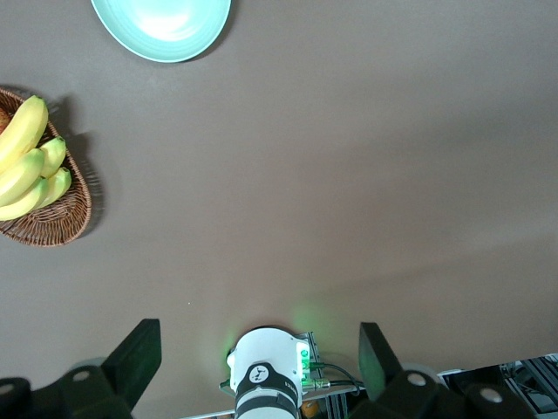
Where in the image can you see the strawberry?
I don't see a strawberry.

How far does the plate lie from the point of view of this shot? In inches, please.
Maybe 19.6 inches.

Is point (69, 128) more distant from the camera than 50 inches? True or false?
False.

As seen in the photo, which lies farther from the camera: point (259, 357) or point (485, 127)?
Point (259, 357) is more distant.

